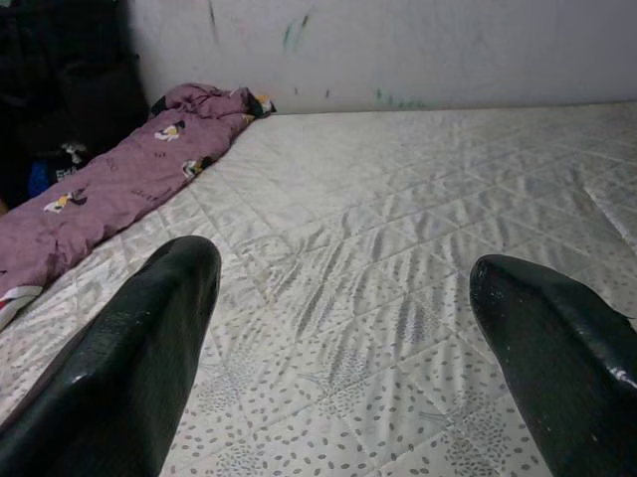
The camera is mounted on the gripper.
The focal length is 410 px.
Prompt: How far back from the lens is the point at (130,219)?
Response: 0.957 m.

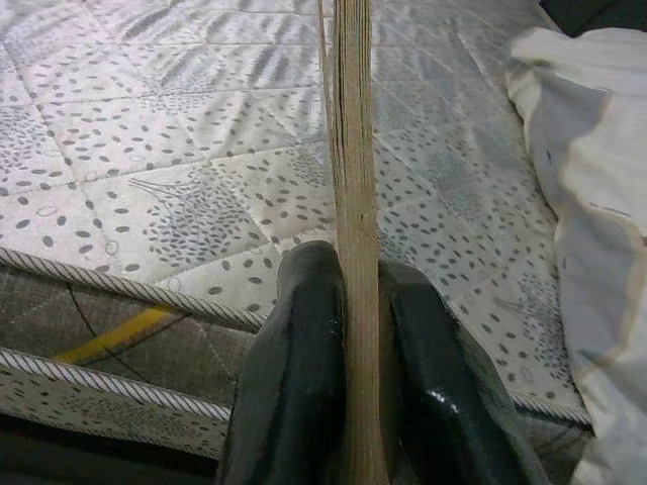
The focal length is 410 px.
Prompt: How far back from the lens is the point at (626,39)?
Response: 0.534 m.

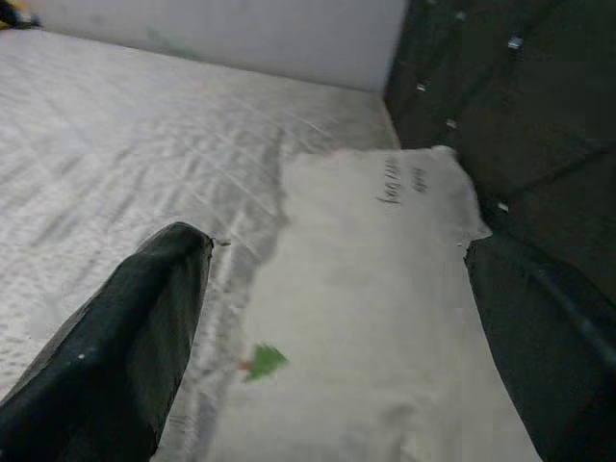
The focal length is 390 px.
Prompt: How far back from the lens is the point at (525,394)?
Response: 0.078 m.

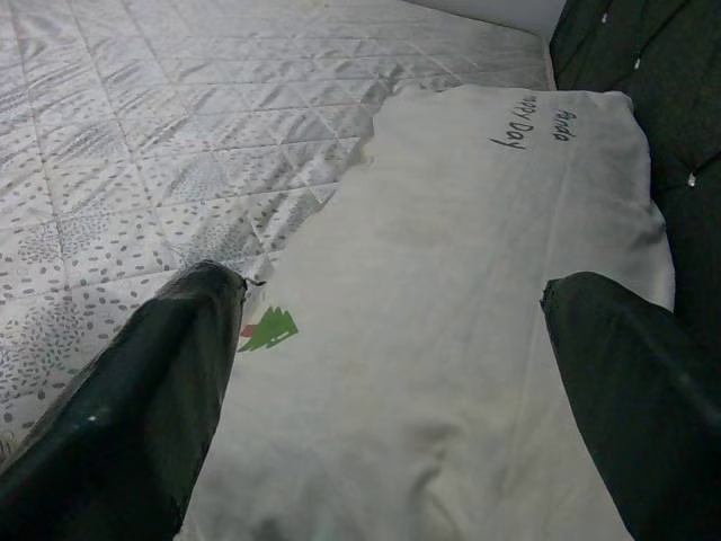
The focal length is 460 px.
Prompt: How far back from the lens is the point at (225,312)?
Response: 0.089 m.

